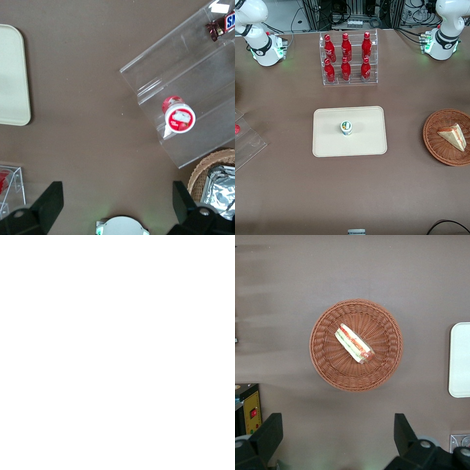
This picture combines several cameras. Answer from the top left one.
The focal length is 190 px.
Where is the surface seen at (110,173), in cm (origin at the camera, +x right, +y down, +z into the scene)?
(-2.0, 17.8, 60.5)

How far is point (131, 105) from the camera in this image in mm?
519

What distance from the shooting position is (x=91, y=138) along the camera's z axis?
0.568m

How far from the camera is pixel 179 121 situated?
34.1cm

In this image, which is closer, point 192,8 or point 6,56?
point 192,8

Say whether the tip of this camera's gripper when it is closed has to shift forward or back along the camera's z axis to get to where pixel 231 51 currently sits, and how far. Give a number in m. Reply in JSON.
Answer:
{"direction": "forward", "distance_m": 0.214}

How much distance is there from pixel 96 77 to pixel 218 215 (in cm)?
45.2

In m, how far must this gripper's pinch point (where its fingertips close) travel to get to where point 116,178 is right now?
0.479

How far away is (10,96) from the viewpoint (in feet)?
1.795

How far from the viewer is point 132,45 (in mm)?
465

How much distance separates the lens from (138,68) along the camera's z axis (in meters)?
0.482

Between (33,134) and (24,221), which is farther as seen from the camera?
(33,134)

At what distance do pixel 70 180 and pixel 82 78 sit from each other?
343 millimetres

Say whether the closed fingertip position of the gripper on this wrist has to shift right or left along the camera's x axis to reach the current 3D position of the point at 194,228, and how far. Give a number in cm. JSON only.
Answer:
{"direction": "right", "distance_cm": 3.3}

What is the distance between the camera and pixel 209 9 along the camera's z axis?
41.6 cm

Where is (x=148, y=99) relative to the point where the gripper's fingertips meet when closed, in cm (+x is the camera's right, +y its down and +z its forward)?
(6.8, -9.3, 26.1)

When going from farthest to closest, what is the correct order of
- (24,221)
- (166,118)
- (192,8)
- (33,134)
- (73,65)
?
(33,134) → (73,65) → (192,8) → (166,118) → (24,221)

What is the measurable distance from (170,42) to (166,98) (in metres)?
0.150

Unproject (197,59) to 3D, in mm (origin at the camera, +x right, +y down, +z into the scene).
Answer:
(197, -142, 452)

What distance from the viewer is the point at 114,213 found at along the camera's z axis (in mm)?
663

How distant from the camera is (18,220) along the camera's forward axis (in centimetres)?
9.4

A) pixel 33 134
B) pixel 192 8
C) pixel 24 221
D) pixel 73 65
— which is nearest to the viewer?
pixel 24 221

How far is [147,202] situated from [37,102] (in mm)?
477

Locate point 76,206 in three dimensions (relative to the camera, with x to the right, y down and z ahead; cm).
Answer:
(-14.4, 31.2, 66.9)

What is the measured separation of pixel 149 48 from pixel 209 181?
0.382m

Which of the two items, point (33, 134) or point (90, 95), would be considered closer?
point (90, 95)

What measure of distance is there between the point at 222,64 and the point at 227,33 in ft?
0.258
